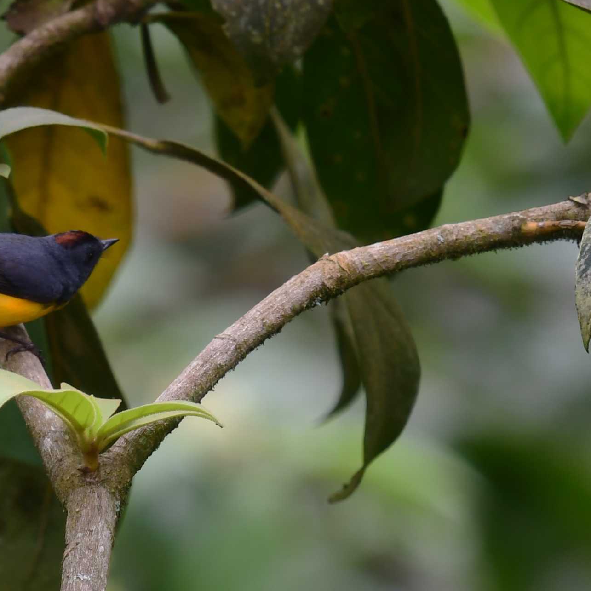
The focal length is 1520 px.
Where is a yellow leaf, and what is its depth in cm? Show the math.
Position in the image: (74, 155)
Endpoints: (69, 48), (89, 306)
Span in the image = sqrt((89 - 69)**2 + (306 - 48)**2) = 259 px
Physical span ~ 12.4 cm
Distance = focal length * physical span / span in the image = 1520 * 12.4 / 259 = 72.8 cm
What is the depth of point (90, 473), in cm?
47.2
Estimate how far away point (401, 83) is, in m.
0.685
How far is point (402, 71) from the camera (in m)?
0.684
